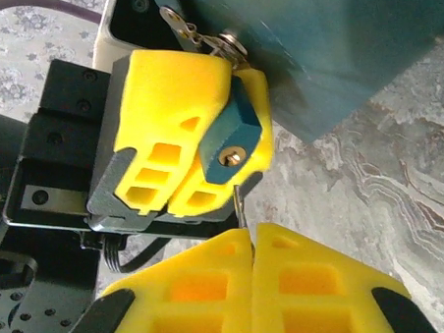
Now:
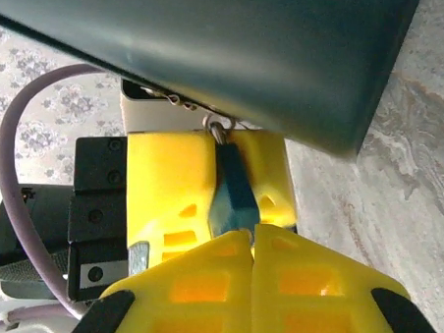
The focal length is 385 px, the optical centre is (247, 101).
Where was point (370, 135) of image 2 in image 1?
[307, 141]
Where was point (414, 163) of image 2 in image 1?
[340, 159]
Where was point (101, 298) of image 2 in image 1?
on the gripper
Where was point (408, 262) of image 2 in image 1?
hidden
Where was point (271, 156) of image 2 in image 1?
moved
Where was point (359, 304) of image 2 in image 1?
on the gripper
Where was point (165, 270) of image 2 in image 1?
on the gripper
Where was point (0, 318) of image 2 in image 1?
out of view
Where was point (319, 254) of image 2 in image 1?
on the gripper
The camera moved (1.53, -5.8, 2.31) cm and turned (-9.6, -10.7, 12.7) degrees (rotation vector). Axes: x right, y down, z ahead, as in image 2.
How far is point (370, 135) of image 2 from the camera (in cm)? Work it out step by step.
Match in image 1: (307, 141)
Lens distortion: small
Without the rotation = (307, 141) rotated by (9.6, 10.7, -12.7) degrees = (384, 54)
Shift in y = 54 - 135 = -81 px
Pixels from centre = 54 - 101 = -47 px
Depth = (focal length * move down - pixels from centre * move ahead) / shift = (385 * (-5.8) - (-47) * 2.31) / (-81) = (-2233 - (-108.57)) / (-81) = -2124.43 / (-81) = 26.2 cm
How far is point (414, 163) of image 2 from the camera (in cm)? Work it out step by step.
Match in image 1: (340, 159)
Lens distortion: small
Without the rotation = (340, 159) rotated by (9.6, 10.7, -12.7) degrees = (423, 65)
Shift in y = 65 - 163 = -98 px
Pixels from centre = 65 - 101 = -36 px
Depth = (focal length * move down - pixels from centre * move ahead) / shift = (385 * (-5.8) - (-36) * 2.31) / (-98) = (-2233 - (-83.16)) / (-98) = -2149.84 / (-98) = 21.9 cm
